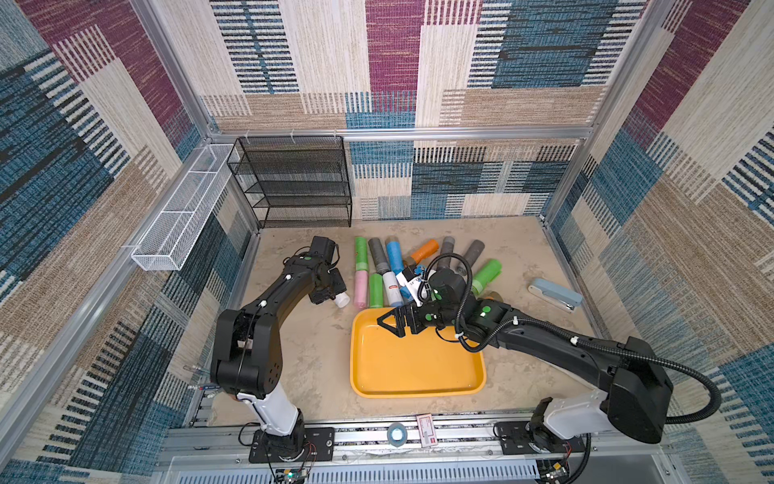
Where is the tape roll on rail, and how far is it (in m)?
(391, 428), 0.766 m
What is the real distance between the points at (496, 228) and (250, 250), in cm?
97.5
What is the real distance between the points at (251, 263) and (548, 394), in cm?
104.1
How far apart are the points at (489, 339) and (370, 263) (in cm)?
61.1
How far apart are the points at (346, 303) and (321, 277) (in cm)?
31.7
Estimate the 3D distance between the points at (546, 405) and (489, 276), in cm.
44.5
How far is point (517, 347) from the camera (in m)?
0.545
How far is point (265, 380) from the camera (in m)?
0.470
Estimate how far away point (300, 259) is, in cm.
68.9
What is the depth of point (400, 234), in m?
1.198
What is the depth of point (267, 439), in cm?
65.1
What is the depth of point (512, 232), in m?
1.211
